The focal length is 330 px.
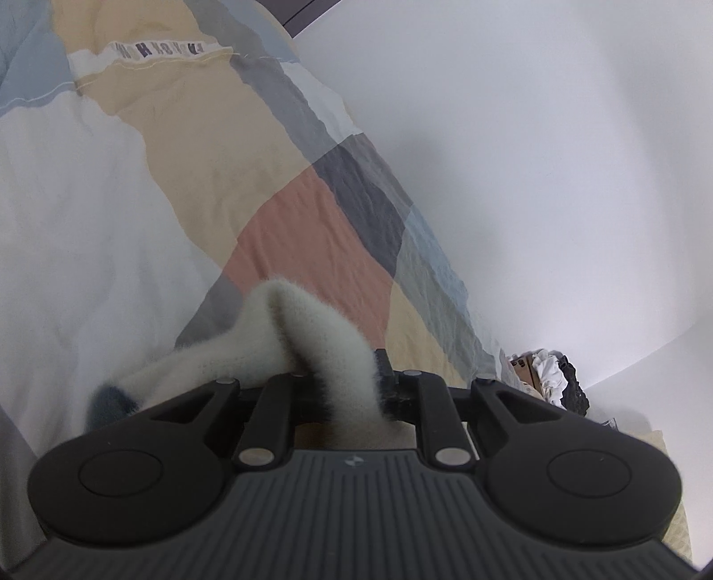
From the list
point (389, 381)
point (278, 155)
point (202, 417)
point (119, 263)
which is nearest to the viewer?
point (202, 417)

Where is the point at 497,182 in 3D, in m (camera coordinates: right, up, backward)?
(0.483, 0.333, -1.035)

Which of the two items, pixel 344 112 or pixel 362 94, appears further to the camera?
pixel 362 94

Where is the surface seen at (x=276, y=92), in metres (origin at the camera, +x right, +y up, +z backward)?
(-0.109, 0.263, -0.409)

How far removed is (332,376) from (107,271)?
12.4 cm

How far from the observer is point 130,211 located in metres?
0.157

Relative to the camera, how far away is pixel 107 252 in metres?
0.138

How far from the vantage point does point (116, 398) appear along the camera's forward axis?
113 millimetres

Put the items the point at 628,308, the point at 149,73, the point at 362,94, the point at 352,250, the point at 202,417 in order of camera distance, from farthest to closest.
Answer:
1. the point at 628,308
2. the point at 362,94
3. the point at 352,250
4. the point at 149,73
5. the point at 202,417

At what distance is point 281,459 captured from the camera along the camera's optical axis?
0.060 m

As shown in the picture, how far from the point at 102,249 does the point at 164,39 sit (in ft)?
0.867

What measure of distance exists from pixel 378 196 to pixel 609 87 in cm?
99.8

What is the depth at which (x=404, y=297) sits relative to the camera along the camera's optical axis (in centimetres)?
44.9

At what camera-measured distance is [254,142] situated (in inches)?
12.26

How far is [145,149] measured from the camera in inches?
7.04

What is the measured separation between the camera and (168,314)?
0.157 metres

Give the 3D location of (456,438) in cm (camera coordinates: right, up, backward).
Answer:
(2.3, -3.5, -6.7)

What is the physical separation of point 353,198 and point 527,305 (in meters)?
1.073

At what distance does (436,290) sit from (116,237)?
499mm

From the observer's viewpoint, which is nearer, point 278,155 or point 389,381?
point 389,381

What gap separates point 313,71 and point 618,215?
1222 mm

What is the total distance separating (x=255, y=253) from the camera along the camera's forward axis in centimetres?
24.7

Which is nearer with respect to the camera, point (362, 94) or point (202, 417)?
point (202, 417)
